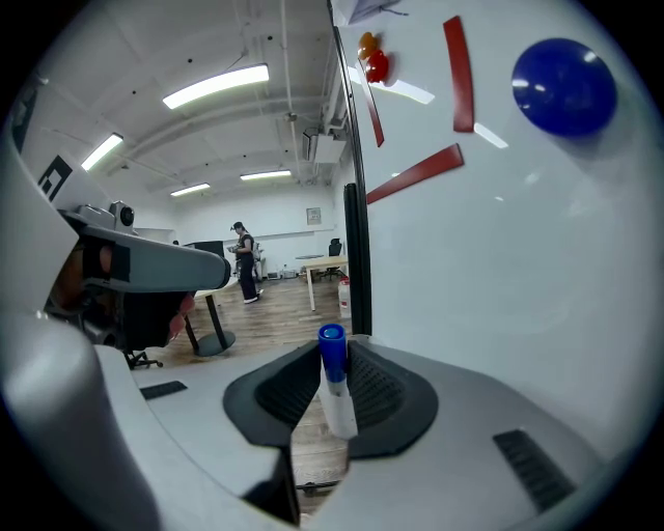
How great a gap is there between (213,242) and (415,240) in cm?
194.3

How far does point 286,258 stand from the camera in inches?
185.33

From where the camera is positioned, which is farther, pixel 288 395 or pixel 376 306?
pixel 376 306

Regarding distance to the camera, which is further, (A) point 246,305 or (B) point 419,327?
(A) point 246,305

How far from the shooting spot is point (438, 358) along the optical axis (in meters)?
0.072

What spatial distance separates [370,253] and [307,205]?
456.7 cm

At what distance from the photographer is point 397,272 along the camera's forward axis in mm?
113

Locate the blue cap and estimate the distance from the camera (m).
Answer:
[330,354], 0.095 m

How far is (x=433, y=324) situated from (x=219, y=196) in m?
5.471

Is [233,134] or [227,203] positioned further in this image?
[227,203]

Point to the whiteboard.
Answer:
(519, 271)

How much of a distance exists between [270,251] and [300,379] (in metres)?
4.928

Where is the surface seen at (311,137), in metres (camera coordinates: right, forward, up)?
(-0.367, 2.246, 2.196)

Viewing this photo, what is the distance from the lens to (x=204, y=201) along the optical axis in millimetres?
3782

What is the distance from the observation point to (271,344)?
5.566 ft

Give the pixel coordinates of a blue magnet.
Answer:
(565, 88)

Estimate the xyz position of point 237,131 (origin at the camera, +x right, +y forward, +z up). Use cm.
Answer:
(-181.5, 214.2, 253.3)

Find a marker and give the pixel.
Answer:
[339,406]

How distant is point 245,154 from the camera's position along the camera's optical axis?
2.855 m

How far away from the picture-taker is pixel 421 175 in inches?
2.86

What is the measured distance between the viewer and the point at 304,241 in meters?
4.659
